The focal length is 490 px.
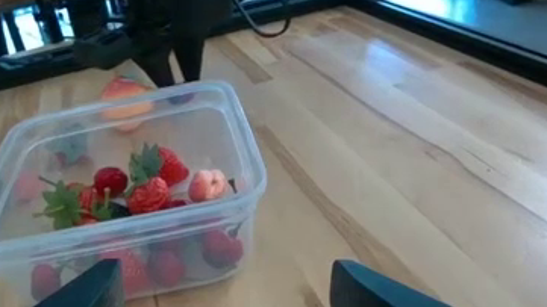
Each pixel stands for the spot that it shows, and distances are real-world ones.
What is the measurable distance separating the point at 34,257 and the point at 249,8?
616 mm

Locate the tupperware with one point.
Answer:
(114, 191)

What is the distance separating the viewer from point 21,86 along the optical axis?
0.650 m

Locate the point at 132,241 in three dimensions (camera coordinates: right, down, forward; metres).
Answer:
(-0.069, 0.043, 0.231)

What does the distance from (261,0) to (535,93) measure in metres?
0.439

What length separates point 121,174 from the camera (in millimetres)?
341

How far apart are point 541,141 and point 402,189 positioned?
11.4 cm

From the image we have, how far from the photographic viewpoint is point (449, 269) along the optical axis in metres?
0.281

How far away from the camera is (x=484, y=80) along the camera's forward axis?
0.489 m

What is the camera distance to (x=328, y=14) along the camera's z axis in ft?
2.430

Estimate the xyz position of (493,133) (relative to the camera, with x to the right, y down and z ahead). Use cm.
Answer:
(16.2, -1.3, 40.3)

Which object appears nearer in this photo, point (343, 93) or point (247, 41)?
point (343, 93)

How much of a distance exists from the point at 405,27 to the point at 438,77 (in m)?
0.166

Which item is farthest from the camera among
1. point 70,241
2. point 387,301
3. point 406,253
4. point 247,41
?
point 247,41

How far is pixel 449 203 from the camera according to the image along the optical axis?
33.3 cm

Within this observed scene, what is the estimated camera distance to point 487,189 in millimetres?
342

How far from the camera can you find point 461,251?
29.3 centimetres

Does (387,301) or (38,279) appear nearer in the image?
(387,301)
